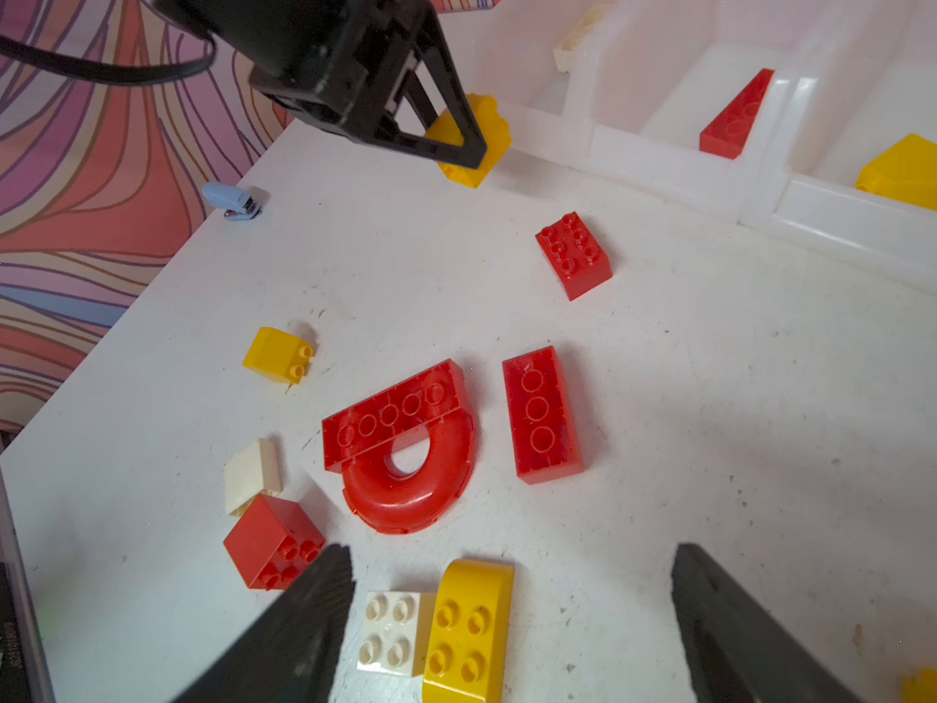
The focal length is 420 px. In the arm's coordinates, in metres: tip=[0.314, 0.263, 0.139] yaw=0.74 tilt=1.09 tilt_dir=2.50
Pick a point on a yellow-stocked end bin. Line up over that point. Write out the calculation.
Yellow-stocked end bin: at (901, 236)
Spot straight below the gripper: (599, 602)
Gap right in the image: about 0.155 m
Gap up in the image: about 0.127 m
Image right, in the arm's axes = (cos(yaw), sin(yaw)) = (cos(0.74), sin(0.74)) = (0.738, 0.674)
Image up, in the arm's axes = (-sin(yaw), cos(yaw)) = (-0.674, 0.738)
Move = gap right * image right + gap up * image up = 0.155 * (0.738, 0.674) + 0.127 * (-0.674, 0.738) = (0.029, 0.198) m
New position = tip + move = (0.314, 0.263) + (0.029, 0.198) = (0.343, 0.461) m
Distance to move = sqrt(0.029^2 + 0.198^2) = 0.200 m
Lined up before the move (within 0.02 m)? 0.200 >= 0.02, so no
